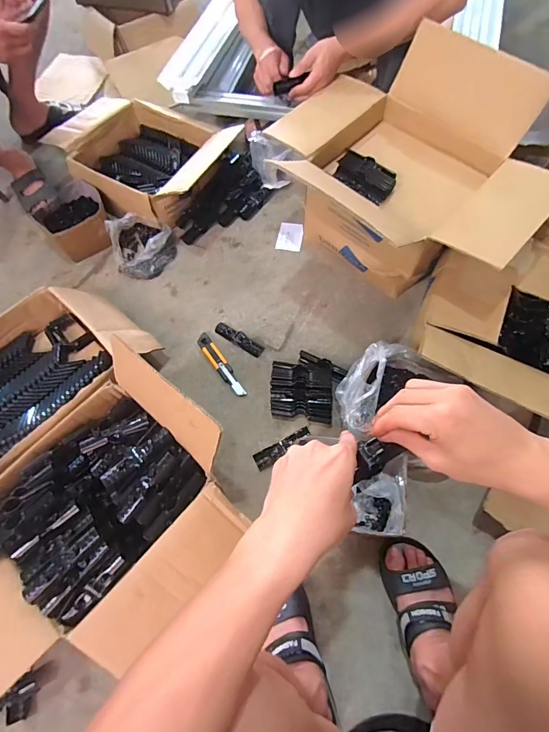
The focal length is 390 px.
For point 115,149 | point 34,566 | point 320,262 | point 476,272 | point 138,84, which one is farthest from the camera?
point 138,84

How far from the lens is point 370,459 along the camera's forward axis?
1.362ft

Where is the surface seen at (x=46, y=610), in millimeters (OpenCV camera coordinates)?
(-345, 370, 584)

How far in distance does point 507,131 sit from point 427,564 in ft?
2.742

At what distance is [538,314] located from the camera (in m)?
0.765

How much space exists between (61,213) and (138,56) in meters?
0.713

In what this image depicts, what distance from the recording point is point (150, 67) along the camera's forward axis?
4.400 ft

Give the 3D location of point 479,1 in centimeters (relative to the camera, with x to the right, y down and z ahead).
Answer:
(60.4, -107.6, 113.8)

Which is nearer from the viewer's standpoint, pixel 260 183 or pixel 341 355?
pixel 341 355

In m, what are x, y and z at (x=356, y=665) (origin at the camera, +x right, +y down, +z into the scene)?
(0.143, 0.522, 0.672)

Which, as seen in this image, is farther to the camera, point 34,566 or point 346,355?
point 346,355

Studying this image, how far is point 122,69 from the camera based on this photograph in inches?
53.18

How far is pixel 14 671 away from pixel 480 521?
79.4 cm

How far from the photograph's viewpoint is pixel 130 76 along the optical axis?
1.347m

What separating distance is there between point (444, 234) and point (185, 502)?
0.668 metres

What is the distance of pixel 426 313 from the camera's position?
2.553 feet

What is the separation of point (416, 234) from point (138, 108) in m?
0.920

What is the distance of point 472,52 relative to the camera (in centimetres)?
73.7

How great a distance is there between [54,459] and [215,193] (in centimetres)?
79.2

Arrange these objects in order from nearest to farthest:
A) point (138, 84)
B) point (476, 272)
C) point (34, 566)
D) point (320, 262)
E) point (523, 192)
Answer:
point (34, 566)
point (523, 192)
point (476, 272)
point (320, 262)
point (138, 84)

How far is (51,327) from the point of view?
0.893m

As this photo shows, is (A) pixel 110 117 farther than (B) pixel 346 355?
Yes

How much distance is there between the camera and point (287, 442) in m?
0.818
